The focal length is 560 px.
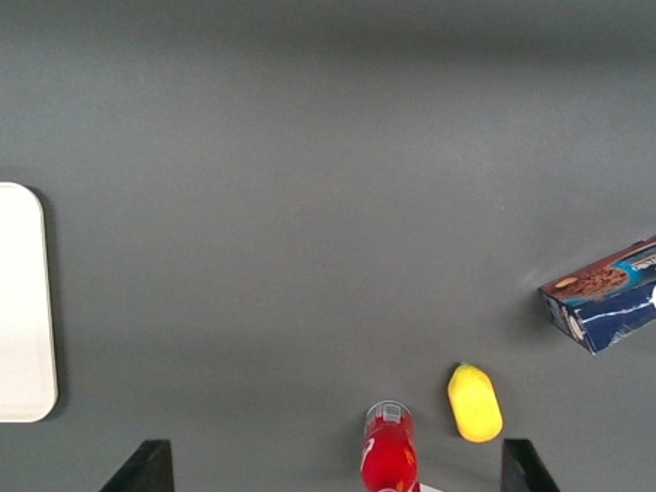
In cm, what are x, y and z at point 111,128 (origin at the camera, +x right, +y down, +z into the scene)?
(-22.9, -12.4, 60.9)

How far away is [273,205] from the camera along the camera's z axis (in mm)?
602

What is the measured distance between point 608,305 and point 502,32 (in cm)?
29.6

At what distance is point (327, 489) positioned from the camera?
2.051 ft

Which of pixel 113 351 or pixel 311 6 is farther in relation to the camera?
pixel 113 351

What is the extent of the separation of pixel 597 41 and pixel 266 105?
34.8 centimetres

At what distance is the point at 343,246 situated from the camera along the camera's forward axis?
0.60 metres

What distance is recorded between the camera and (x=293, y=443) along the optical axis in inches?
24.54

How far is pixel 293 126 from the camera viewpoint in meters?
0.59

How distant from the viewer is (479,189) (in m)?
0.58

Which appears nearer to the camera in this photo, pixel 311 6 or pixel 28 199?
pixel 311 6

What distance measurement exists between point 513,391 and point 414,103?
328 millimetres

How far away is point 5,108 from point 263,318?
353 mm

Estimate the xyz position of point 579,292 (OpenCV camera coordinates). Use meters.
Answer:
(0.238, 0.044, 0.513)

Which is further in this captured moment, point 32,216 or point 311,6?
point 32,216

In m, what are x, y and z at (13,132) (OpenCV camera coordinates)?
(-0.334, -0.121, 0.618)

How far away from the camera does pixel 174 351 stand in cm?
62.5

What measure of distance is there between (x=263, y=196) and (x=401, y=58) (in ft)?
0.67

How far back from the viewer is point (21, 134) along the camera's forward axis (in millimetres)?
618

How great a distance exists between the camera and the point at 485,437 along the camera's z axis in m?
0.57

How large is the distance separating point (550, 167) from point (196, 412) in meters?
0.47
